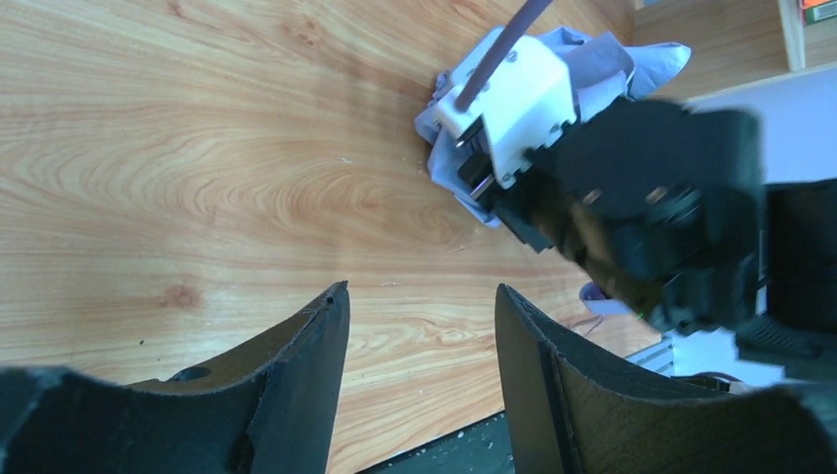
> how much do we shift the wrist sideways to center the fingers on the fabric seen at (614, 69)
Right: 127 mm
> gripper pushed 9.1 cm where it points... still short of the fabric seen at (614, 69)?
Yep
